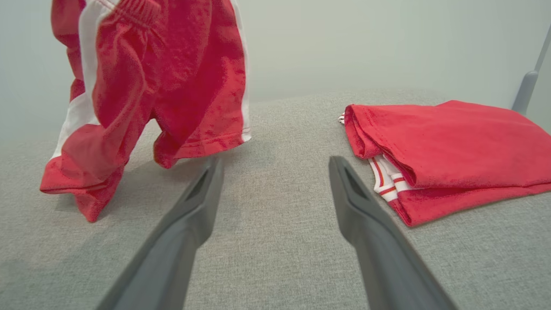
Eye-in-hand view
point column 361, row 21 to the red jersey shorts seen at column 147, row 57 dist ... 26 in
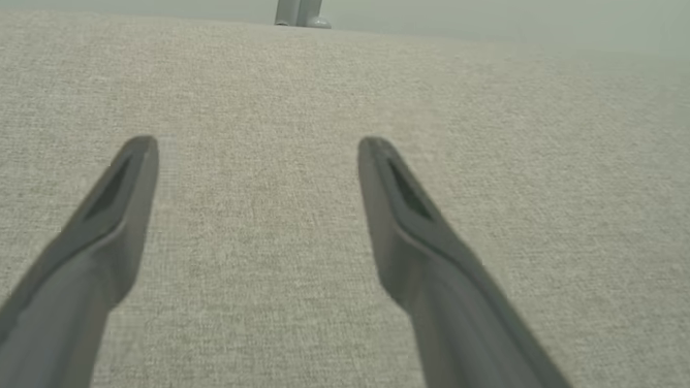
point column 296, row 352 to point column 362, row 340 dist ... 1 in
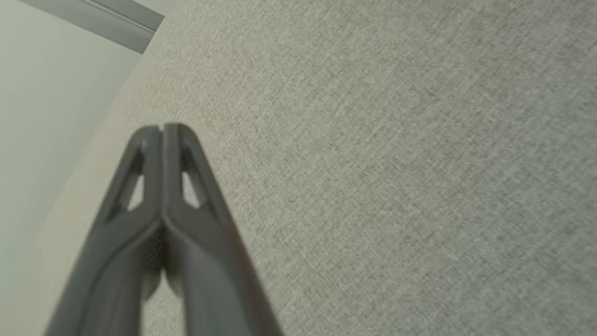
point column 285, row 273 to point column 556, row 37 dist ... 5 in
